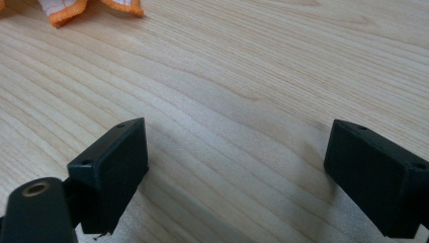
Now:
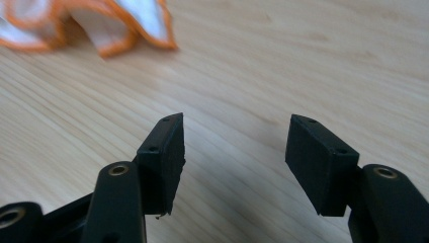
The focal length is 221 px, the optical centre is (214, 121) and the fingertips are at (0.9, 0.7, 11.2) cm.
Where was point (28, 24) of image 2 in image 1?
out of view
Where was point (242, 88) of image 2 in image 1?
[217, 59]
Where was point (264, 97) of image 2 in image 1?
[242, 70]
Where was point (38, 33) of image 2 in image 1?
out of view
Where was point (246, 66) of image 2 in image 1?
[222, 34]
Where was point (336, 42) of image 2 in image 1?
[328, 6]
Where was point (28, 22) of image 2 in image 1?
out of view
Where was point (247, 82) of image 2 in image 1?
[223, 52]
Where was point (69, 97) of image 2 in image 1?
[11, 72]
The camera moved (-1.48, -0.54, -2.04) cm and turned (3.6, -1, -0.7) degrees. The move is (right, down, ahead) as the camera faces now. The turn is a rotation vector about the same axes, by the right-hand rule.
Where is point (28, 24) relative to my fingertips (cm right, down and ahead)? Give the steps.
Same point in image 1: out of view, so can't triangulate
Depth ≈ 15.4 cm
Right of the camera = (x − centre x) × depth ÷ focal length = (28 − 214) × 15.4 ÷ 221 = -13.0 cm
Down from the camera = (y − centre y) × depth ÷ focal length = (24 − 121) × 15.4 ÷ 221 = -6.8 cm
Offset = (right, down, depth) − fingertips = (-13.0, -6.8, 15.4) − (0.9, 0.7, 11.2) = (-13.9, -7.5, 4.2) cm
Would the fingertips close on that exact spot? no
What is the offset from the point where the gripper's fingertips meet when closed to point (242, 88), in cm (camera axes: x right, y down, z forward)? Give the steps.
Same point in image 1: (217, 59)
Lens distortion: small
With the camera's turn undone = (217, 59) rotated by (-3.6, 1, 0.7) degrees = (221, 74)
Parallax in x = 221 − 242 = -21 px
Pixels from centre = 221 − 214 = 7 px
Depth = (focal length × move right − pixels from centre × move ahead) ÷ parallax = (221 × (-1.48) − 7 × (-2.04)) ÷ (-21) = (-327.08 − (-14.28)) ÷ (-21) = -312.8 ÷ (-21) = 14.9 cm
Right of the camera = (x − centre x) × depth ÷ focal length = (242 − 214) × 14.9 ÷ 221 = 1.9 cm
Down from the camera = (y − centre y) × depth ÷ focal length = (88 − 121) × 14.9 ÷ 221 = -2.2 cm
Offset = (right, down, depth) − fingertips = (1.9, -2.2, 14.9) − (0.9, 0.7, 11.2) = (1.0, -2.9, 3.7) cm
Would the fingertips close on that exact spot? no
